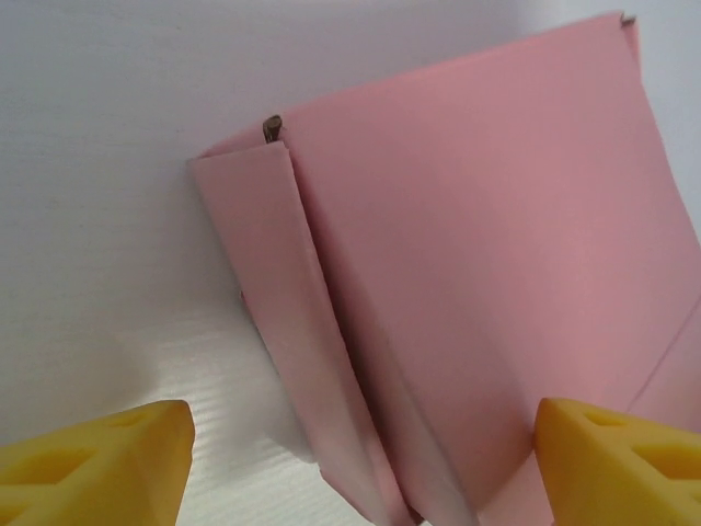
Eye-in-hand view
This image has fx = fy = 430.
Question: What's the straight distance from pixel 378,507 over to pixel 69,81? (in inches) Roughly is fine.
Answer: 4 in

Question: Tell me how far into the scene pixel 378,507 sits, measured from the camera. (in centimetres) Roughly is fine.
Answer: 10 cm

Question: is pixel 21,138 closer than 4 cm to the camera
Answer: no

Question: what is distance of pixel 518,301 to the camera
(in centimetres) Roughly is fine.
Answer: 10 cm

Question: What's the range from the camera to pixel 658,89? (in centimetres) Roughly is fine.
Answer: 27 cm

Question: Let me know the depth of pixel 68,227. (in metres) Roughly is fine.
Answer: 0.09 m

